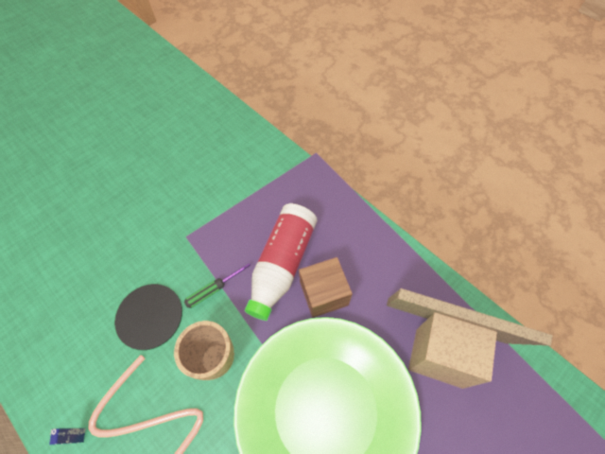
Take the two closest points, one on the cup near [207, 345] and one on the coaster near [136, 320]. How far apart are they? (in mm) 42
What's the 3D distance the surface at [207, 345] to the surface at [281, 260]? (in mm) 137
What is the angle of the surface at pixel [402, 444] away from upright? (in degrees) 63
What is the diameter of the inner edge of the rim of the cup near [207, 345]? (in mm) 50
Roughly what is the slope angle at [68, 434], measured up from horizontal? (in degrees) 90
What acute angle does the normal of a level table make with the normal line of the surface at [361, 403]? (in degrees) 0
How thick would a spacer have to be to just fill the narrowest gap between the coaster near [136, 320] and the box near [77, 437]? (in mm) 95
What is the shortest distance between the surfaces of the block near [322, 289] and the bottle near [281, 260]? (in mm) 6
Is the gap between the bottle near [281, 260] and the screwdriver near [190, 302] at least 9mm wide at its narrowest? yes
